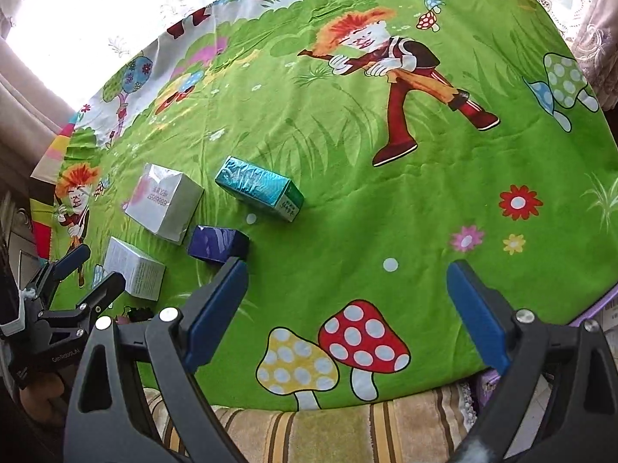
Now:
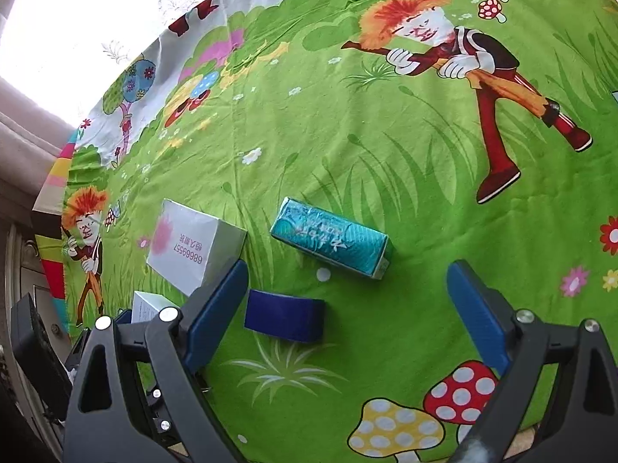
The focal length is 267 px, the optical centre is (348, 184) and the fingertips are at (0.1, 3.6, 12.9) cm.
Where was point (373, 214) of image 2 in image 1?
[293, 174]
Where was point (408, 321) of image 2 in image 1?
[308, 257]
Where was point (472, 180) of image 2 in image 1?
[371, 149]
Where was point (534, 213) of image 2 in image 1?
[426, 177]
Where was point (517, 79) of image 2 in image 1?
[433, 75]
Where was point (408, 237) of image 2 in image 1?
[315, 192]
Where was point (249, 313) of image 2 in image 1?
[192, 242]
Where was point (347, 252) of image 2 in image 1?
[261, 190]
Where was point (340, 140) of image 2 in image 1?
[280, 122]
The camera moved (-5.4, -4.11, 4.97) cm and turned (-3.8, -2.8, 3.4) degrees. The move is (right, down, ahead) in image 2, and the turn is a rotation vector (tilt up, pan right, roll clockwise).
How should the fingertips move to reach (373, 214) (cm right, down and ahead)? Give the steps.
In image 1: (293, 174)
Lens distortion: small
With the camera's turn undone = (293, 174) rotated by (3.8, 2.8, -3.4) degrees = (305, 159)
Shift in x = 305 - 373 = -68 px
Pixels from centre = 305 - 348 = -43 px
Depth = (focal length * move right - pixels from centre * move ahead) / shift = (267 * (-5.4) - (-43) * 4.97) / (-68) = (-1441.8 - (-213.71)) / (-68) = -1228.09 / (-68) = 18.1 cm
Right of the camera = (x - centre x) * depth / focal length = (373 - 348) * 18.1 / 267 = 1.7 cm
Down from the camera = (y - centre y) * depth / focal length = (214 - 184) * 18.1 / 267 = 2.0 cm
Offset = (right, down, depth) - fingertips = (1.7, 2.0, 18.1) - (0.1, 3.6, 12.9) = (1.6, -1.6, 5.2) cm
Between the fingers? no
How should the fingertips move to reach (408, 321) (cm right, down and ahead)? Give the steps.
In image 1: (308, 257)
Lens distortion: too large to triangulate
Depth by eye ≈ 14.4 cm
Right of the camera ≈ 3.7 cm
Down from the camera ≈ 8.4 cm
Offset = (right, down, depth) - fingertips = (3.7, 8.4, 14.4) - (0.1, 3.6, 12.9) = (3.6, 4.8, 1.5) cm
Between the fingers? no
